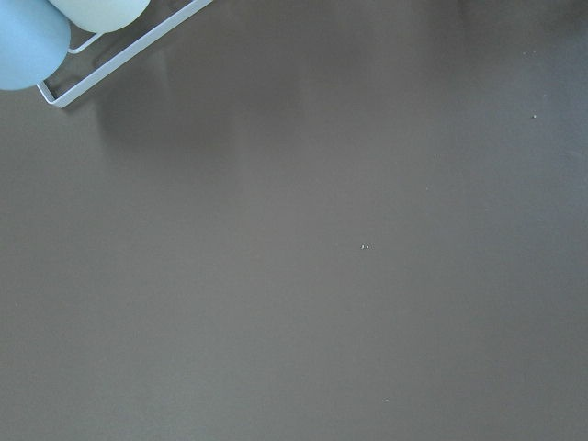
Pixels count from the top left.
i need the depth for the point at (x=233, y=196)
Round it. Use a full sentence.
The camera is separated from the point at (x=233, y=196) by 37 centimeters.
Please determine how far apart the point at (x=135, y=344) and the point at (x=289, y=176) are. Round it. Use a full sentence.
Taking depth into account, the point at (x=135, y=344) and the point at (x=289, y=176) are 20 centimeters apart.
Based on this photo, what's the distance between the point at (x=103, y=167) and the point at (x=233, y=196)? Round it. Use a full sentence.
The distance of the point at (x=103, y=167) from the point at (x=233, y=196) is about 12 centimeters.
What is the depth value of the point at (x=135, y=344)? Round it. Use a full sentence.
The point at (x=135, y=344) sits 38 centimeters from the camera.
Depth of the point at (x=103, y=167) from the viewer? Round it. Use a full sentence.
The photo places the point at (x=103, y=167) at a depth of 38 centimeters.
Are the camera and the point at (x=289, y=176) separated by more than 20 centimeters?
Yes.
